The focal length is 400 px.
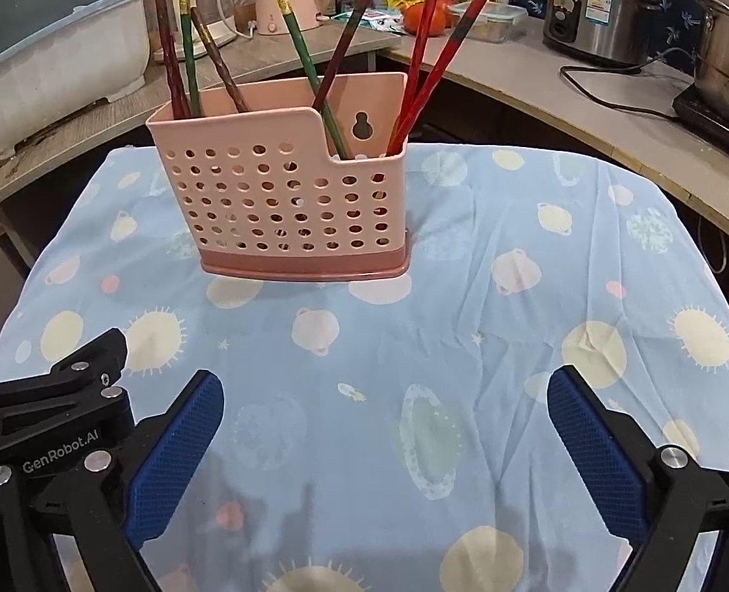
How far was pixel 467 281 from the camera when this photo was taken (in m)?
0.315

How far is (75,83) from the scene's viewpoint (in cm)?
46.6

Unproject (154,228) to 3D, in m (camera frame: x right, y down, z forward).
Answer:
(-0.224, -0.068, 0.387)

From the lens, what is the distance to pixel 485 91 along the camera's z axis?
53.9cm

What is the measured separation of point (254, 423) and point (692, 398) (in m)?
0.307

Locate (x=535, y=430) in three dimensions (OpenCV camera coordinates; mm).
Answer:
(105, 86, 228)

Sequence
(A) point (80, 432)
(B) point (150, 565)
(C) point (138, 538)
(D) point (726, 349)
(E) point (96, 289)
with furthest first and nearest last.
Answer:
(E) point (96, 289)
(D) point (726, 349)
(B) point (150, 565)
(A) point (80, 432)
(C) point (138, 538)

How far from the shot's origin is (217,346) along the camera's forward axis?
0.293m

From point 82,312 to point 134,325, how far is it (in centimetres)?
7.0

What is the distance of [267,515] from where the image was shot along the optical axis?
211 mm

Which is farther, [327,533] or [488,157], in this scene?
[488,157]

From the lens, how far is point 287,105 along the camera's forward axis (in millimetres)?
282

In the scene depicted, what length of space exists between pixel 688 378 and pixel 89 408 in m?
0.344

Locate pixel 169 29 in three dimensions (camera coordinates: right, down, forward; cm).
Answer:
(-16.2, -20.8, 24.6)

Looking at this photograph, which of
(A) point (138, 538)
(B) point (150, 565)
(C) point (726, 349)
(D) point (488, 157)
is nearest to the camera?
(A) point (138, 538)

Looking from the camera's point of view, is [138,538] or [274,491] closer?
[138,538]

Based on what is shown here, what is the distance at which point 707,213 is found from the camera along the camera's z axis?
335mm

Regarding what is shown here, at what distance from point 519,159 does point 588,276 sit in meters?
0.160

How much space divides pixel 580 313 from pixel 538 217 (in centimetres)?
11.2

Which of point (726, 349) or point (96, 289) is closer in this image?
point (726, 349)

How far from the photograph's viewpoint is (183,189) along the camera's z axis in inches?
11.26

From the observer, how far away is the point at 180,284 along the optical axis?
34.0 cm

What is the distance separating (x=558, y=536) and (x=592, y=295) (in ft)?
0.614
